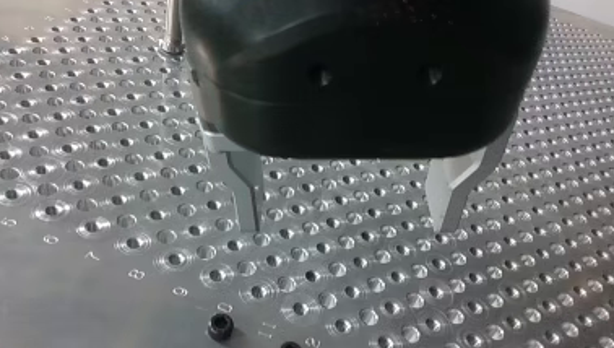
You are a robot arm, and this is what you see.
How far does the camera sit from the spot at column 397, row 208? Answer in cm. I'd say 28.6 cm.
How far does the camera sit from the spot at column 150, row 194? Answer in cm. I'd say 24.8 cm.
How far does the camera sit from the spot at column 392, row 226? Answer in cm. I'd say 27.2 cm.
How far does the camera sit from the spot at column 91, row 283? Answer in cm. I'd say 20.1 cm.
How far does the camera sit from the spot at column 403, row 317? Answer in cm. I'd say 22.6 cm.
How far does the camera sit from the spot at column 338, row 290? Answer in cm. I'd say 22.9 cm.
